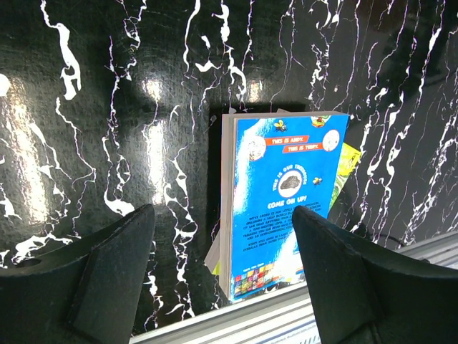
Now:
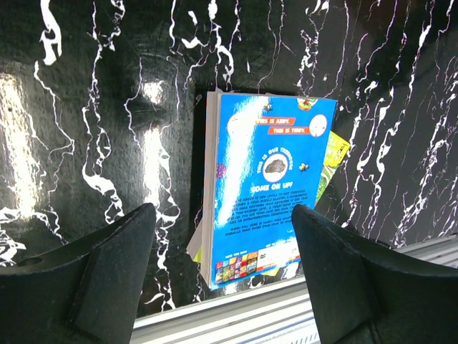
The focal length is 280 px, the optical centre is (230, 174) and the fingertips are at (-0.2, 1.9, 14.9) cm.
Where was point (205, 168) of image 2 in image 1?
[221, 186]
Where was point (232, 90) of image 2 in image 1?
[246, 109]
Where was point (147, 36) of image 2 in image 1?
[162, 64]
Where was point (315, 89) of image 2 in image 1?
[326, 100]
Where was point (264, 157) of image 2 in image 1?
[279, 175]
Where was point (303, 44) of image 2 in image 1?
[314, 58]
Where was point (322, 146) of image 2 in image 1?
[335, 159]
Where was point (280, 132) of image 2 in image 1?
[295, 150]
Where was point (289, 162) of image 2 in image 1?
[303, 177]
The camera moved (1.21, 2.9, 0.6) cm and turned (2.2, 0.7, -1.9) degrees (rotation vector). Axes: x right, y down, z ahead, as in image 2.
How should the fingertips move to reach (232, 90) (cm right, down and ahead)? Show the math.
Match in image 1: (246, 109)
Lens distortion: small
Corrected for the turn = (246, 109) rotated by (-2.2, -0.7, 1.9) degrees = (244, 121)
Shift in y = 121 − 90 = 31 px
Pixels from centre = 121 − 174 = -53 px
Depth = (focal length × move down − pixels from centre × move ahead) / shift = (280 × 2.9 − (-53) × 0.6) / 31 = (812 − (-31.8)) / 31 = 843.8 / 31 = 27.2 cm
Right of the camera = (x − centre x) × depth / focal length = (232 − 230) × 27.2 / 280 = 0.2 cm
Down from the camera = (y − centre y) × depth / focal length = (90 − 174) × 27.2 / 280 = -8.2 cm
From the fingertips = (right, down, depth) − fingertips = (0.2, -8.2, 27.2) − (-0.2, 1.9, 14.9) = (0.4, -10.1, 12.3) cm
Would the fingertips close on that exact spot? no
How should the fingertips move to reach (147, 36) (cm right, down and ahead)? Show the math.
Match in image 1: (162, 64)
Lens distortion: small
Corrected for the turn = (162, 64) rotated by (-2.2, -0.7, 1.9) degrees = (163, 74)
Shift in y = 74 − 36 = 38 px
Pixels from centre = 74 − 174 = -100 px
Depth = (focal length × move down − pixels from centre × move ahead) / shift = (280 × 2.9 − (-100) × 0.6) / 38 = (812 − (-60)) / 38 = 872 / 38 = 22.9 cm
Right of the camera = (x − centre x) × depth / focal length = (147 − 230) × 22.9 / 280 = -6.8 cm
Down from the camera = (y − centre y) × depth / focal length = (36 − 174) × 22.9 / 280 = -11.3 cm
From the fingertips = (right, down, depth) − fingertips = (-6.8, -11.3, 22.9) − (-0.2, 1.9, 14.9) = (-6.6, -13.2, 8.0) cm
Would the fingertips close on that exact spot? no
